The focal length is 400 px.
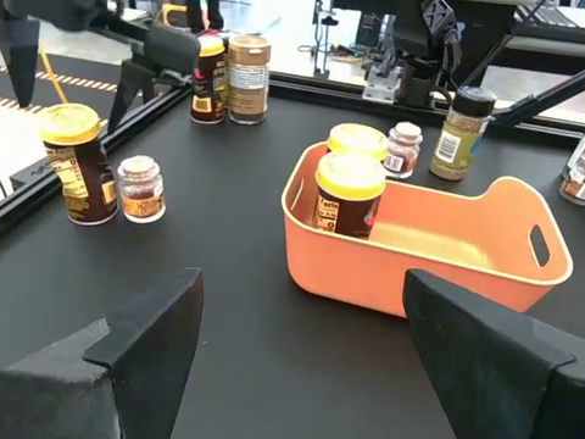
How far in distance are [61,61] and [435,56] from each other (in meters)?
3.509

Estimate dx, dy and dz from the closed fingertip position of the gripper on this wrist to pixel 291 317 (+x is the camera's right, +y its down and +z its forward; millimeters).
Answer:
(-4, 58, 203)

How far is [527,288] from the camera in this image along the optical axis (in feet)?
0.847

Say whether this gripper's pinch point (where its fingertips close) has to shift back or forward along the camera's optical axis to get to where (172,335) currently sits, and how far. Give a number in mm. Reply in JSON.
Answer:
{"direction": "back", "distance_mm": 30}

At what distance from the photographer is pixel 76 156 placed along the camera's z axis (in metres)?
0.332

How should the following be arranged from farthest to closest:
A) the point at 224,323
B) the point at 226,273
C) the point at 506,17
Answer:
the point at 506,17
the point at 226,273
the point at 224,323

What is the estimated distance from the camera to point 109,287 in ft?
1.037

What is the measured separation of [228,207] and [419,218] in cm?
19.6

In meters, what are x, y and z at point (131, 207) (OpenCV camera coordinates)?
(-0.157, -0.011, 0.373)

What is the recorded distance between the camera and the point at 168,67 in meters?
0.305

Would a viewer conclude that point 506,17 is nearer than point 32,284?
No

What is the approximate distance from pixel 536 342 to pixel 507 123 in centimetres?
65.5

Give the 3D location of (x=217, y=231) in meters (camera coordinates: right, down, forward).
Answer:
(-0.074, 0.012, 0.386)

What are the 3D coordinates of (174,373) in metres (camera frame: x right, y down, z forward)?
(-0.025, 0.033, 0.083)

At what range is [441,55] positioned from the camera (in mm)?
619

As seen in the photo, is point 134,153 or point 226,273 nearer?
point 226,273

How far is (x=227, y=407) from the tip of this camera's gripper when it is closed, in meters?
0.178

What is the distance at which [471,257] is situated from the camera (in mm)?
387

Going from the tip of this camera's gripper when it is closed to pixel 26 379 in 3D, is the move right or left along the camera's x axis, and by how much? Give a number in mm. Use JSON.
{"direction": "left", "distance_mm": 31}

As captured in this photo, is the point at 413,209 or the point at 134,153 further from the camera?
the point at 134,153

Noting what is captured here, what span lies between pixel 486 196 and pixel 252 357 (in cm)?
26.1

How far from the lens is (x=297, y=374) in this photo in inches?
10.83

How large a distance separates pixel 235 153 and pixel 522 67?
76.1 cm

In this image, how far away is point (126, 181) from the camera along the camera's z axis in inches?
14.13

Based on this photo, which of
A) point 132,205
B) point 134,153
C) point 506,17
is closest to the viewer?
point 132,205

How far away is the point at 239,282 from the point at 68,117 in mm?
204

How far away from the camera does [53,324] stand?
0.282 meters
